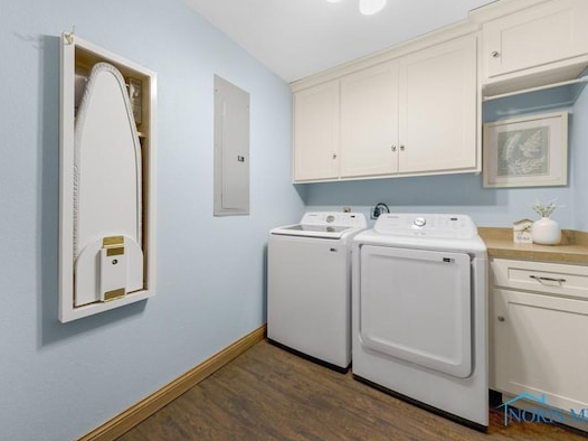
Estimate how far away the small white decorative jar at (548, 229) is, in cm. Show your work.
Opposite edges: (531, 231), (561, 231)
Real size ≈ 17.9 cm
Size in the image = 561 - 531 = 30 px
Focal length ≈ 250 px
Distance = focal length · real size / size in the image = 250 · 17.9 / 30 = 149.2 cm
